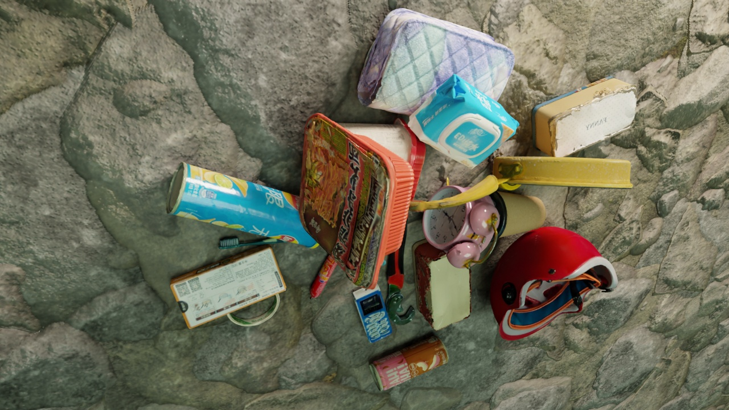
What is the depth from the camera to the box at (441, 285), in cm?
92.9
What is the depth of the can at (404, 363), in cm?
101.2
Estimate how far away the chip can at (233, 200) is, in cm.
71.4
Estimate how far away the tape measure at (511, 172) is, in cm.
88.4
